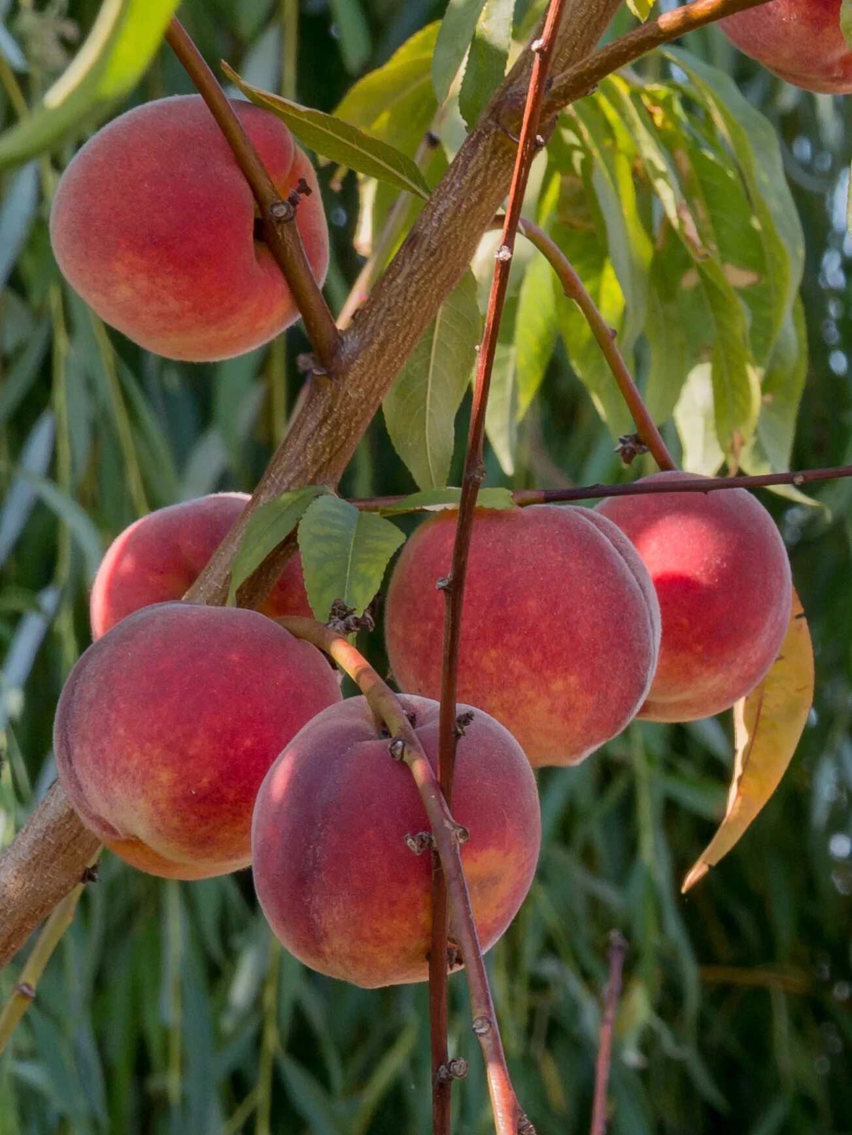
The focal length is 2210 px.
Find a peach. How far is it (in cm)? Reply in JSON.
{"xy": [367, 851], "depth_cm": 45.9}
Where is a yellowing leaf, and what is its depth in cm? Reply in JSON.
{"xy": [765, 739], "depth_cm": 62.2}
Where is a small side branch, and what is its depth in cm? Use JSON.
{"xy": [265, 201], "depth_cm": 53.6}
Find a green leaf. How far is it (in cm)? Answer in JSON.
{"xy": [758, 184], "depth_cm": 67.2}
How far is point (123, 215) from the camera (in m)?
0.558
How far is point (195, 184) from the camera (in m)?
0.548
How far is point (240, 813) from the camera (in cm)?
50.4
